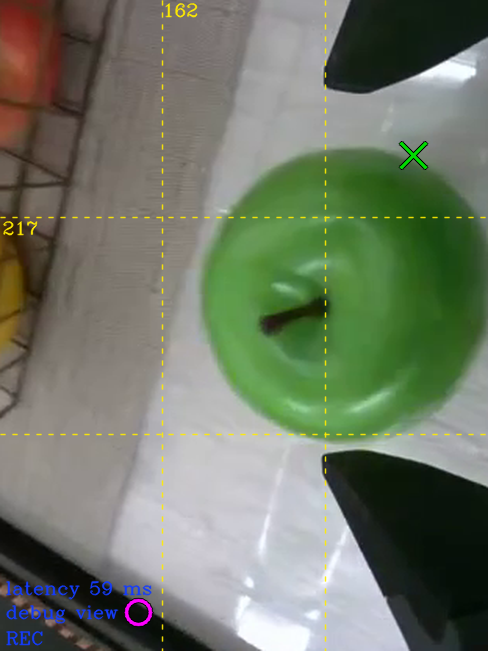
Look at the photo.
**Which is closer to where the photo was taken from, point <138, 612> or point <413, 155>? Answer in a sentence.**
Pretty sure it's point <413, 155>.

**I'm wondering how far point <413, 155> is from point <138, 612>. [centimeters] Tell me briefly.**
Roughly 23.7 centimeters.

